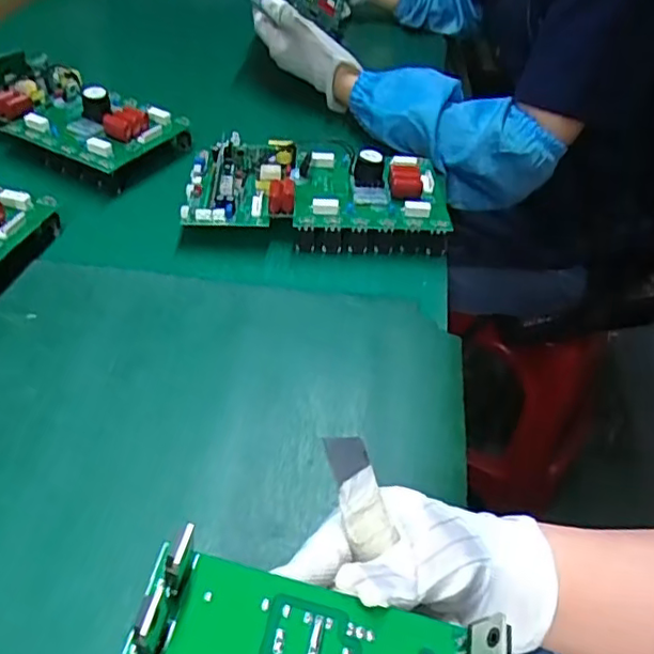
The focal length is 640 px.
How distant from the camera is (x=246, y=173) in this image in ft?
1.877

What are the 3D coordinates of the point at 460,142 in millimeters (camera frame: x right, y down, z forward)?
(134, -186, 649)

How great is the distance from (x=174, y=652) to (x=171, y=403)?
21.9 centimetres

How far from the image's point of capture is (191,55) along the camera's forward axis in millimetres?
1191

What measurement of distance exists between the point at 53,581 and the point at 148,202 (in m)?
0.334

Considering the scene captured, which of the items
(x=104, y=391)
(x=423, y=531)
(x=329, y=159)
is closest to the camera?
(x=423, y=531)

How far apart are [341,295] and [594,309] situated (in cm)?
50.2

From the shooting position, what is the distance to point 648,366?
1491mm

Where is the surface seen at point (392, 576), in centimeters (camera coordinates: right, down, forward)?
(2.5, 9.6, 24.7)

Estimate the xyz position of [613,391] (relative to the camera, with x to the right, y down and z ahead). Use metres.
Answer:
(0.666, 0.150, 1.492)

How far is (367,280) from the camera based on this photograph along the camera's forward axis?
528 millimetres

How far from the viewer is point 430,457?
0.401m

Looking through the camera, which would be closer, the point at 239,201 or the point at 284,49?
the point at 239,201

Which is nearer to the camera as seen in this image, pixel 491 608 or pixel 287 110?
pixel 491 608

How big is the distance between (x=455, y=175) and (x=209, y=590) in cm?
53.2

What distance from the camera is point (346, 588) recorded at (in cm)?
24.2

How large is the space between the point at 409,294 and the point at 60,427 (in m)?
0.275

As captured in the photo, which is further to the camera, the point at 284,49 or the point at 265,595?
the point at 284,49

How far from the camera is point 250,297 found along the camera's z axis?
1.647ft

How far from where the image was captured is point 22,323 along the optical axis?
0.459m

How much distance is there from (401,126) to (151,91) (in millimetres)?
794

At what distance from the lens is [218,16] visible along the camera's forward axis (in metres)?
1.110

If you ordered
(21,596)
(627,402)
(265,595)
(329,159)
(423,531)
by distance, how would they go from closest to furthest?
(265,595) → (423,531) → (21,596) → (329,159) → (627,402)
